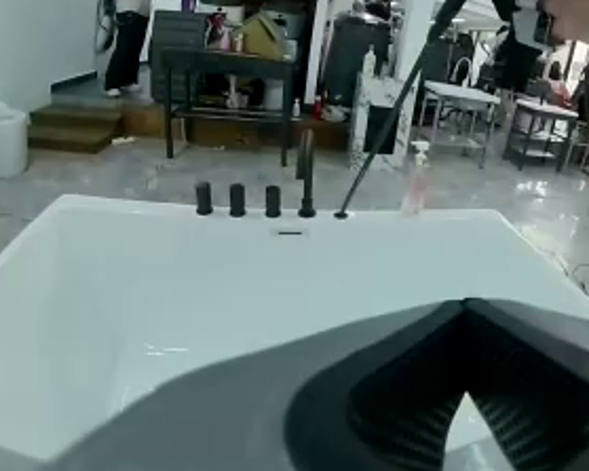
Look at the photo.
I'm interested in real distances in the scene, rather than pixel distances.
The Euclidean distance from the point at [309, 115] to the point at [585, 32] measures 302.0 cm.
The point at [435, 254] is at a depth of 87.4 cm.
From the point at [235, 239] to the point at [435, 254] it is 55.9 cm.
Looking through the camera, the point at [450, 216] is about 103.1 cm away.
